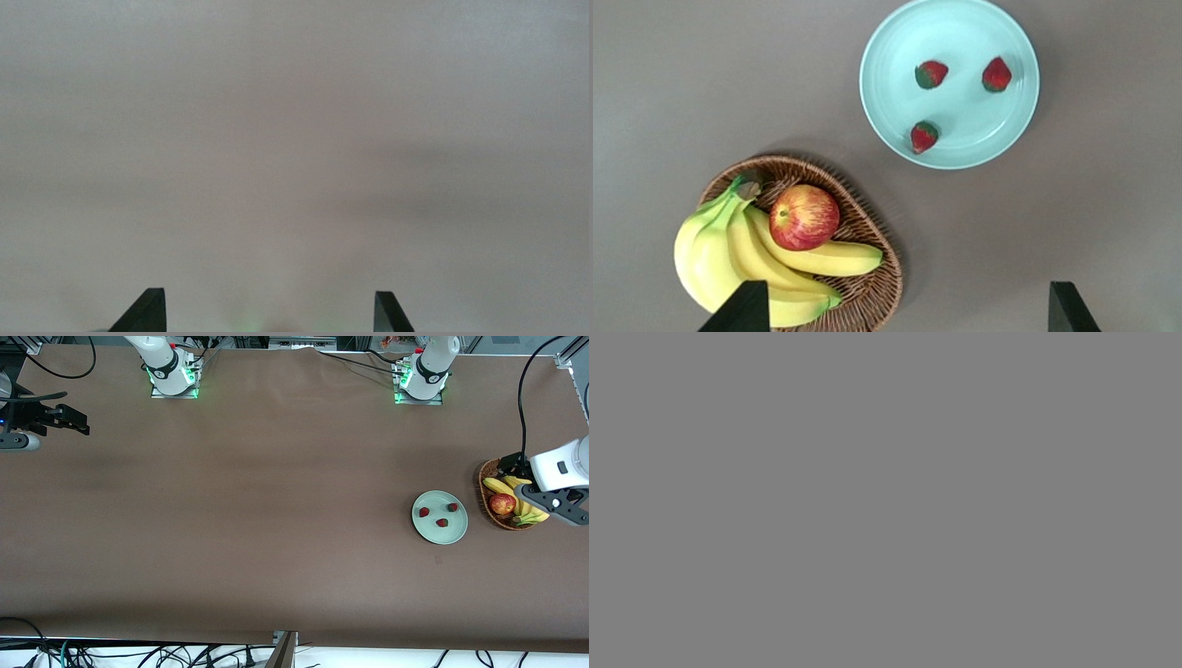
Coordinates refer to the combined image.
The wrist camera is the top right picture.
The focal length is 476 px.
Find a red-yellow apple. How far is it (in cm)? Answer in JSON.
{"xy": [804, 218], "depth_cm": 51.8}
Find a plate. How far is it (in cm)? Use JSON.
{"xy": [955, 27], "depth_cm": 52.2}
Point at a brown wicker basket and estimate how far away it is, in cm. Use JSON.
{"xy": [868, 304], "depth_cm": 62.0}
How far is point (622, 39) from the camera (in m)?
0.530
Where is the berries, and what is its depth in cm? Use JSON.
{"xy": [926, 136], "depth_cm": 53.1}
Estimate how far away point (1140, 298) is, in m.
0.629
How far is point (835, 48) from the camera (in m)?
0.533
